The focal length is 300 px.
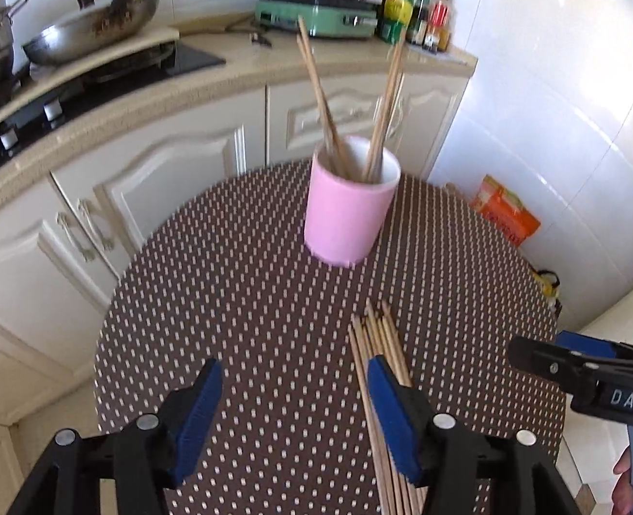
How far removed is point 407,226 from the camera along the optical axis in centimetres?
37.3

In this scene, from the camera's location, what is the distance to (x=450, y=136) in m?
1.034

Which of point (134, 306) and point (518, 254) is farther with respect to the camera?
point (518, 254)

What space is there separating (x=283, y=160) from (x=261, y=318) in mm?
475

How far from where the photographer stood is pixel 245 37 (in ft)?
1.990

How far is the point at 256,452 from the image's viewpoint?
7.93 inches

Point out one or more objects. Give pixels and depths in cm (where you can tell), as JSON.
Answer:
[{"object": "green appliance", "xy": [316, 6]}, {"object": "desk run cream cabinets", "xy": [48, 253], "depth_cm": 39.1}, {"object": "round desk", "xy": [213, 312], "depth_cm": 27.2}, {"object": "cup", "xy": [351, 207], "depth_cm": 25.5}, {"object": "wok", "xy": [97, 30]}]

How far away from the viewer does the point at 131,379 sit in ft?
0.714

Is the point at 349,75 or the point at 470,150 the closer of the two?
the point at 349,75

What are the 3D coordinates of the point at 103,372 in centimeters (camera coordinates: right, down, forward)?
(-20.2, 10.6, 21.5)

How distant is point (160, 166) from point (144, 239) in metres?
0.176

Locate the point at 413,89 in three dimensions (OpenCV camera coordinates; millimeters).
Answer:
(284, -485, 727)

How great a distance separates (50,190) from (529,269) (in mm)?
751

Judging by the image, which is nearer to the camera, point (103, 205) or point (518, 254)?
point (518, 254)

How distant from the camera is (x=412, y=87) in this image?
0.719 meters

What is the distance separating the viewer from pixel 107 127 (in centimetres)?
33.4

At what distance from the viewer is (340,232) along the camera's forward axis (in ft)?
0.930

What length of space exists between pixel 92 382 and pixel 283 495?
3.189ft
